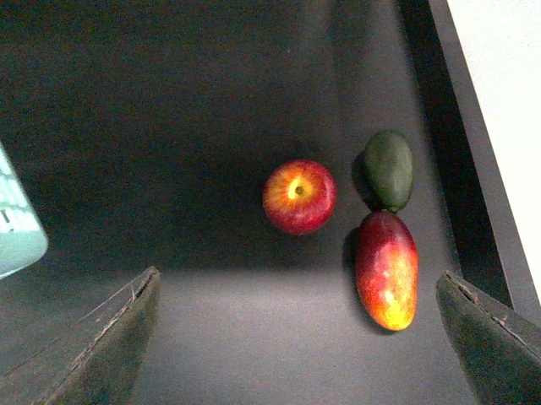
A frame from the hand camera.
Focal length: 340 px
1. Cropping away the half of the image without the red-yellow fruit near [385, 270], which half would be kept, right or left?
right
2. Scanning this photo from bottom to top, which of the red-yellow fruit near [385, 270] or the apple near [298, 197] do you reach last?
the apple
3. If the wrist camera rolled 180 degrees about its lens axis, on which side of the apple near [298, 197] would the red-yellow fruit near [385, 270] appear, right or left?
left
